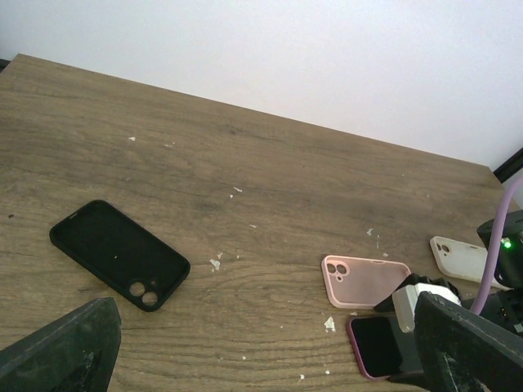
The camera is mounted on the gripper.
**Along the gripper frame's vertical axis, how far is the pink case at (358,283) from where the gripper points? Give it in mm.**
down by 233 mm

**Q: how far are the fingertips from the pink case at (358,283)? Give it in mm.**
about 399 mm

